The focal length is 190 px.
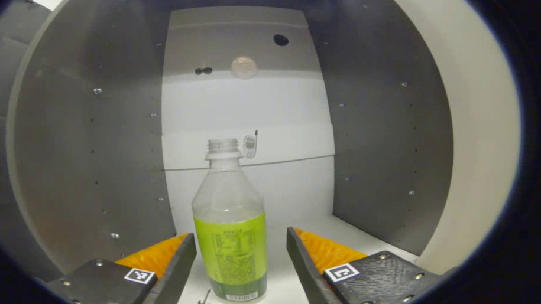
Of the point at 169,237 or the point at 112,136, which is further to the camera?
the point at 169,237

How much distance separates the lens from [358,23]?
0.234 meters

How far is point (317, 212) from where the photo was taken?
417 millimetres

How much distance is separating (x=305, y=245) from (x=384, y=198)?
0.732 feet

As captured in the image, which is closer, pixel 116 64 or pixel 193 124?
pixel 116 64

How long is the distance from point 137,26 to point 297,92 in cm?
34.6

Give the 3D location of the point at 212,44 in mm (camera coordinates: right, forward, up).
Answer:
(-120, 343, 272)

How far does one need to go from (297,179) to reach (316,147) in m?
0.088

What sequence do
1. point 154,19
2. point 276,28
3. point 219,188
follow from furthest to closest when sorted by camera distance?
point 276,28, point 154,19, point 219,188

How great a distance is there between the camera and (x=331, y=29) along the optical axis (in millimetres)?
317

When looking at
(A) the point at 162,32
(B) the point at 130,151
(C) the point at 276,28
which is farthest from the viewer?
(C) the point at 276,28

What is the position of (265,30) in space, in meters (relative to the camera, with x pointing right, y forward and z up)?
(0.002, 0.374, 0.332)

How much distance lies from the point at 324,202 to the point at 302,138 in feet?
0.591

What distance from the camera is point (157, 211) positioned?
0.266 m

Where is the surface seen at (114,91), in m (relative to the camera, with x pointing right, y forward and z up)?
(-0.172, 0.148, 0.074)

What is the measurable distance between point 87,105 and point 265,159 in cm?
31.7

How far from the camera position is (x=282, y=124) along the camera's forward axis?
0.385 meters

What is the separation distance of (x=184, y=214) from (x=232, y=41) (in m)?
0.446

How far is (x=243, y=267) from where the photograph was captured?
5.40 inches

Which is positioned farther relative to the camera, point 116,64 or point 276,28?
point 276,28

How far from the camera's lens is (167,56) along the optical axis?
0.318 meters

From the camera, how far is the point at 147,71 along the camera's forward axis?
0.238 m

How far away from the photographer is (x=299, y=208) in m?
0.404
